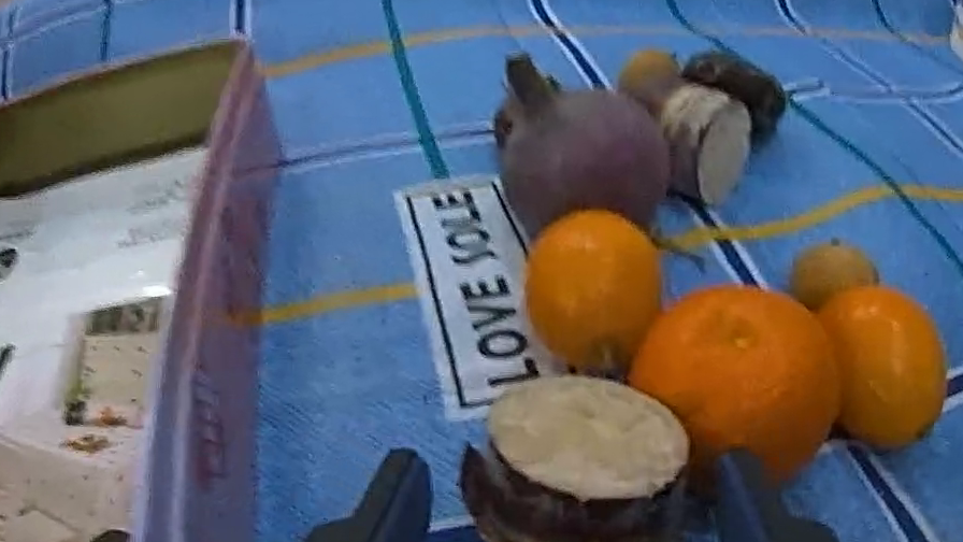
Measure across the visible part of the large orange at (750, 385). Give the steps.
True span ~ 4.5 cm
Endpoints: (682, 300), (810, 460)
Apparent span = sqrt((810 - 682)**2 + (460 - 300)**2) = 205 px
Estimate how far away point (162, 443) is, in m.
0.097
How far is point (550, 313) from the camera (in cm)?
15.2
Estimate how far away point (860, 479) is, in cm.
14.3
